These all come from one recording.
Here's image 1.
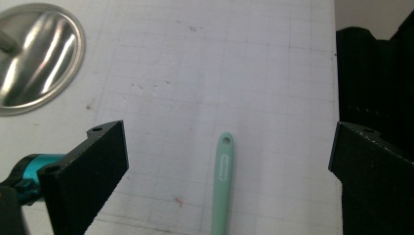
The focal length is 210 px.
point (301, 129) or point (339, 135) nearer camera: point (339, 135)
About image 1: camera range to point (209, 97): 22.3 cm
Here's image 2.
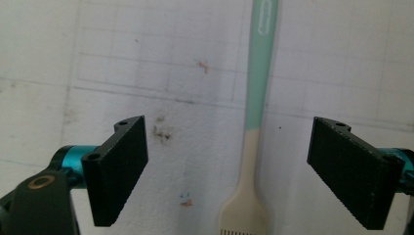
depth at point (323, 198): 14.2 cm
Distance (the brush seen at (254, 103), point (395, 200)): 11.2 cm
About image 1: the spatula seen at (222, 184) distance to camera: 19.4 cm
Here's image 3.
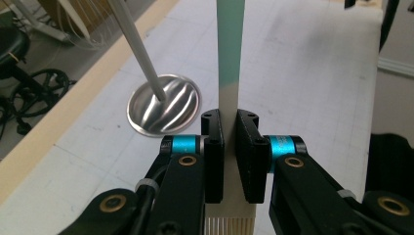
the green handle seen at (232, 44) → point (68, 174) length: 38.4 cm
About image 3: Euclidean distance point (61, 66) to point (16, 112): 47.1 cm
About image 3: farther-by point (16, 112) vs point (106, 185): 72.7 cm
